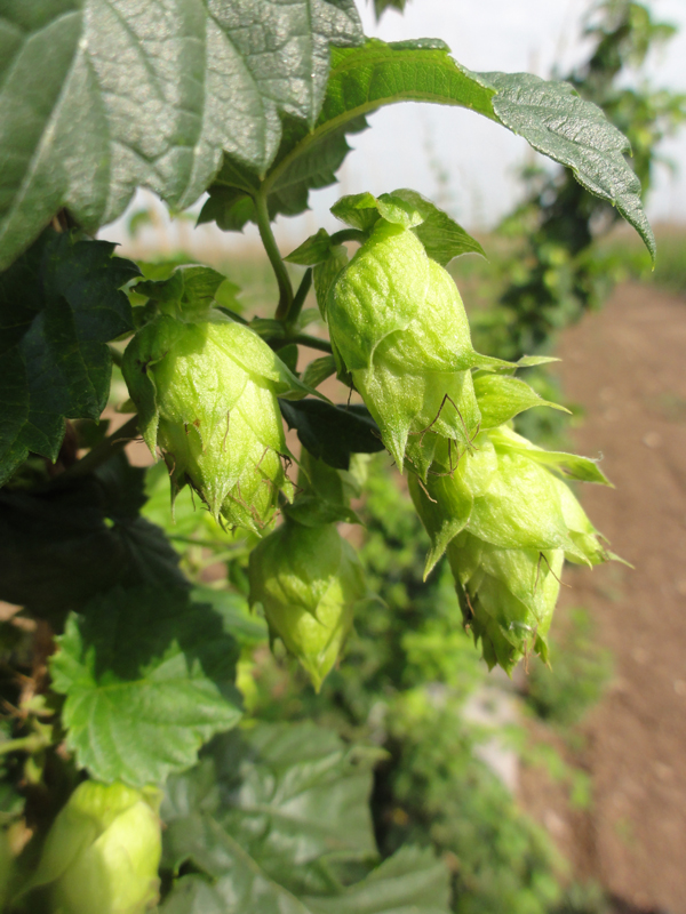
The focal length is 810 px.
Prompt: Is the green hop cone at pixel (x=505, y=536)'s width under 5 centimeters? Yes or no?
Response: yes

Prompt: distance camera the green stem at pixel (x=273, y=256)
Response: roughly 13.9 centimeters

Prompt: Set the gripper width for the green stem at pixel (x=273, y=256): how wide is it?
Response: roughly 0.2 centimeters

Prompt: how long is the young hop cone at pixel (x=406, y=344) actually, not in the image
Response: roughly 3.5 centimeters

